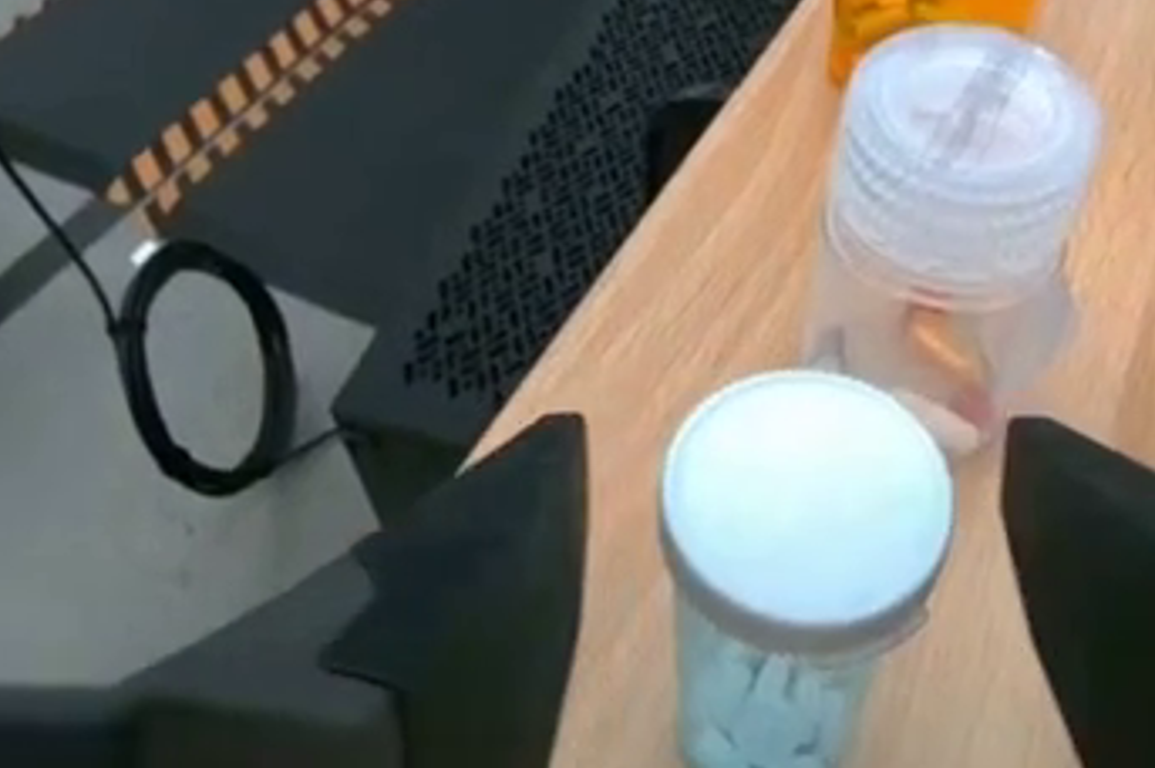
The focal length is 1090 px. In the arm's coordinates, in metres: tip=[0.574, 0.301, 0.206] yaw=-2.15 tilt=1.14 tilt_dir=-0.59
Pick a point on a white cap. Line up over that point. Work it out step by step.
White cap: at (806, 577)
Where the gripper would land: (793, 477)
Error right in the image ~ 0.000 m
Error up in the image ~ -0.016 m
Image right, in the arm's axes = (cos(yaw), sin(yaw)) = (cos(-2.15), sin(-2.15)) = (-0.547, -0.837)
Image up, in the arm's axes = (-sin(yaw), cos(yaw)) = (0.837, -0.547)
Move = error right * image right + error up * image up = 0.000 * (-0.547, -0.837) + (-0.016) * (0.837, -0.547) = (-0.013, 0.009) m
New position = tip + move = (0.574, 0.301) + (-0.013, 0.009) = (0.561, 0.310) m
Distance to move = sqrt((-0.013)**2 + 0.009**2) = 0.016 m
Lined up already (within 0.02 m)? 0.016 < 0.02, so yes
